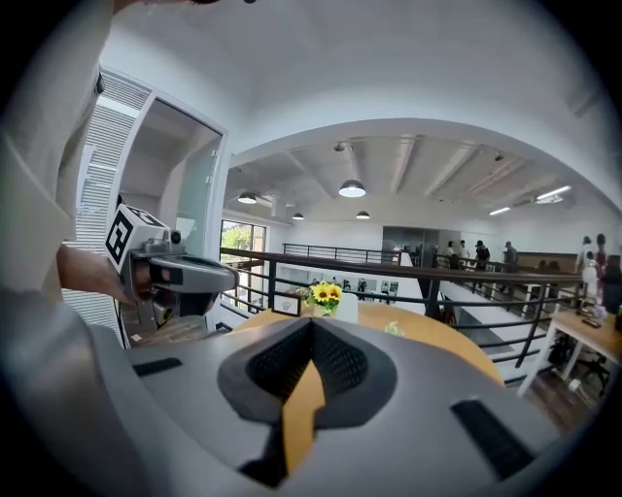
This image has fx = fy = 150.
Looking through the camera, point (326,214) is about 6.00 m away.
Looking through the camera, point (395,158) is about 3.23 m away.
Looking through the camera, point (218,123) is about 1.17 m away.
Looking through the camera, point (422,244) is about 5.13 m away.
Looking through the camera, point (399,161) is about 3.26 m away.
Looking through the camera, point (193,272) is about 0.13 m away.
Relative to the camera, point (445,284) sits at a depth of 3.37 m.
